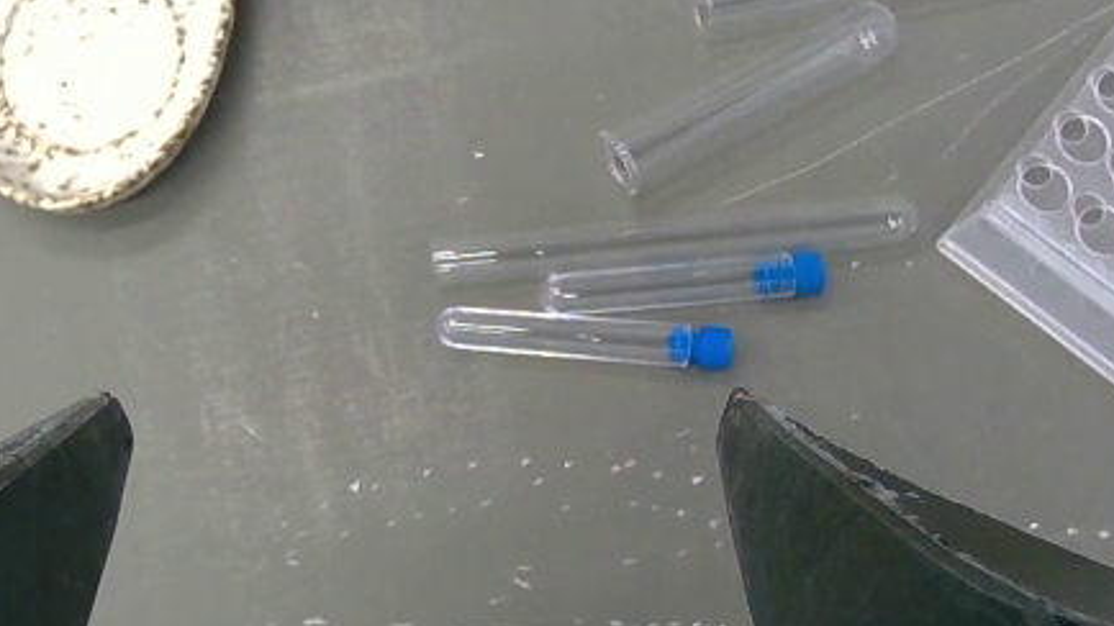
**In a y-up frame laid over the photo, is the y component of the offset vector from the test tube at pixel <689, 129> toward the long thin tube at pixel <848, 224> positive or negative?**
Negative

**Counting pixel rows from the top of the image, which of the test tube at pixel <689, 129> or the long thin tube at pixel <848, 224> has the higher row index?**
The long thin tube

